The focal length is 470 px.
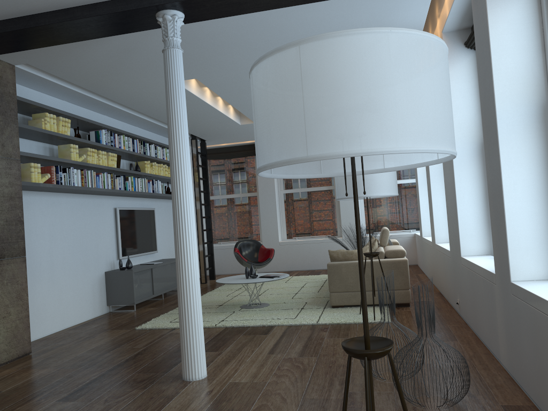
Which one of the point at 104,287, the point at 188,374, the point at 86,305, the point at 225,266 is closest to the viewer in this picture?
the point at 188,374

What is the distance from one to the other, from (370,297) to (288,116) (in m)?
4.82

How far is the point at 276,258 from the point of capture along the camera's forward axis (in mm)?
10762

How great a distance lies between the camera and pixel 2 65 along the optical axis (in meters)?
4.80

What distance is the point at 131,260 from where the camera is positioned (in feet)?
25.7

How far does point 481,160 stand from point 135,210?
215 inches

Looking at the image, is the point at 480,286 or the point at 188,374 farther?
the point at 480,286

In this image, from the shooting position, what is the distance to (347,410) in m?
2.90

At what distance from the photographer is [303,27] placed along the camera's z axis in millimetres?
4508

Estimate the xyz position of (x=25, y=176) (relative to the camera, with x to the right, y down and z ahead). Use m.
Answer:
(-2.71, -0.32, 5.18)

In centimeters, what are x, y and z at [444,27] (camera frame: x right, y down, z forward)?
(172, -179, 478)

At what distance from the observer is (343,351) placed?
413 cm

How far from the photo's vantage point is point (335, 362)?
385 cm

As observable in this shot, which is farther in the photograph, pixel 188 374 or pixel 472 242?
pixel 472 242

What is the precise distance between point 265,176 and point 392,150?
1.96ft

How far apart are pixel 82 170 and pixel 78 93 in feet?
3.30

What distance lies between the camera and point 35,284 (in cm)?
559

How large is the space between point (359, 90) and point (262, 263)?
307 inches

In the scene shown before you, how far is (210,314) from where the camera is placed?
6137mm

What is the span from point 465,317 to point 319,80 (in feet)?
13.8

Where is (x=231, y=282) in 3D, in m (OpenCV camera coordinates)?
(-0.55, 1.01, 6.26)

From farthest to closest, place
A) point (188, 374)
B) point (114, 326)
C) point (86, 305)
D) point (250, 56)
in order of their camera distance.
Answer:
point (86, 305)
point (114, 326)
point (250, 56)
point (188, 374)

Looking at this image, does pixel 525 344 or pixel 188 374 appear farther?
pixel 188 374
